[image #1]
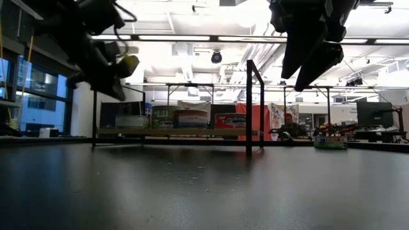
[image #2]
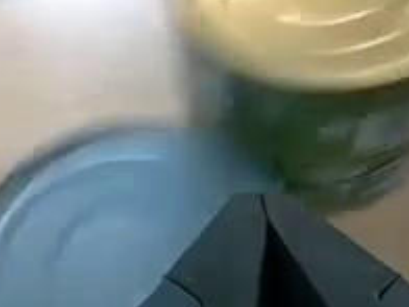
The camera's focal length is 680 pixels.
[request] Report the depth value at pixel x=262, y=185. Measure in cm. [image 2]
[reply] 19.6
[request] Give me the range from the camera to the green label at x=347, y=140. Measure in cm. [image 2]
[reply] 17.8
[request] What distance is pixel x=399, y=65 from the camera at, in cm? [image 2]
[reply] 16.4
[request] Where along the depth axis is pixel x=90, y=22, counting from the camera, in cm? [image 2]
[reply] 25.8
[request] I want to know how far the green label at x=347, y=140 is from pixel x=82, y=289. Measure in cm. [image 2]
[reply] 7.9
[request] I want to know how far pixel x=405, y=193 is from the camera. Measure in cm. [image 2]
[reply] 21.7
